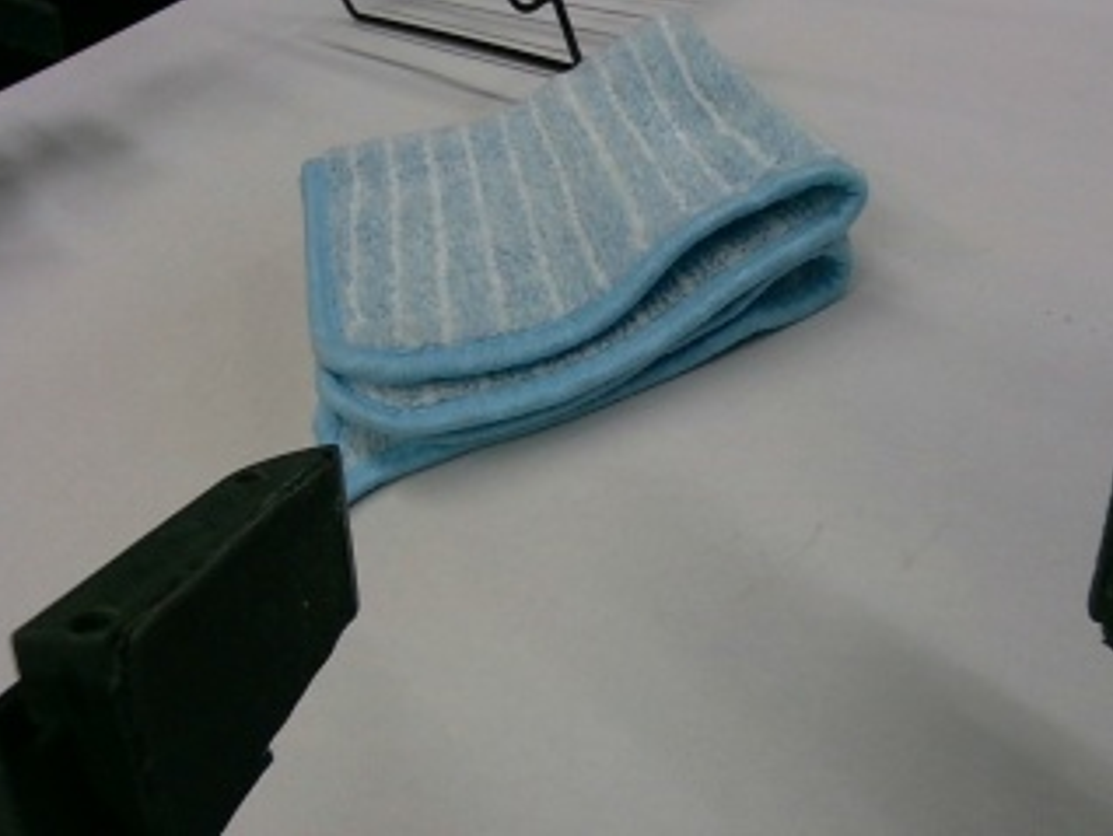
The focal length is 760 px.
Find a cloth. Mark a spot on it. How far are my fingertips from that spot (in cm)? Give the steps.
Where the fingertips would meet: at (709, 460), depth ≈ 11.2 cm
Cloth: at (586, 260), depth ≈ 19.5 cm
Forward = object depth - fingertip depth = 19.5 - 11.2 = 8.3 cm
Right of the fingertips ≈ -2.5 cm
Down from the fingertips ≈ -4.6 cm
Straight-line distance = √(forward² + right² + down²) = √(8.3² + (-2.5)² + (-4.6)²) = 9.8 cm
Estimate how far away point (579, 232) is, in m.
0.20
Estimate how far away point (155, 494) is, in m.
0.21
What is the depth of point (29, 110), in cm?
46.3
